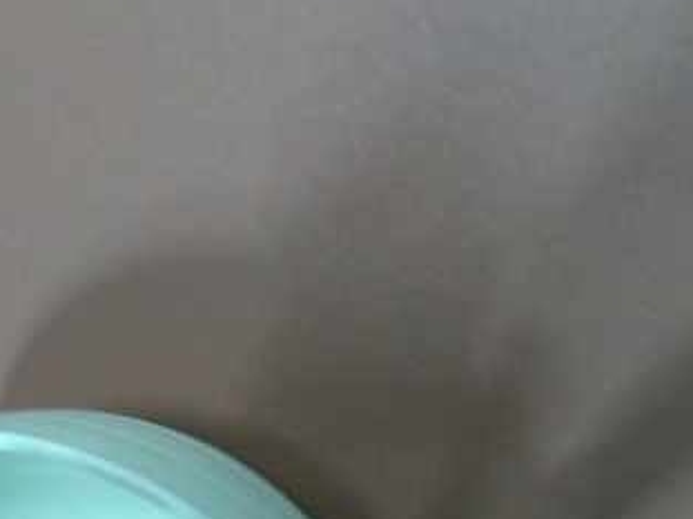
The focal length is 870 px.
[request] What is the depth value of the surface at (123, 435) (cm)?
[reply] Estimated at 15.1 centimeters.
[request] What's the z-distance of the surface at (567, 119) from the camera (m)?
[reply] The depth is 0.154 meters.
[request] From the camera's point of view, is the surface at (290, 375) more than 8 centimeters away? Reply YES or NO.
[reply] YES
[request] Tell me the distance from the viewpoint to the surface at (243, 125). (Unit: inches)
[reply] It's about 6.6 inches away.
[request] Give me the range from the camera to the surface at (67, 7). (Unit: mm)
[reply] Estimated at 172 millimeters.
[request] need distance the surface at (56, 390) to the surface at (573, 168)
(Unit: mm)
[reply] ~119 millimeters
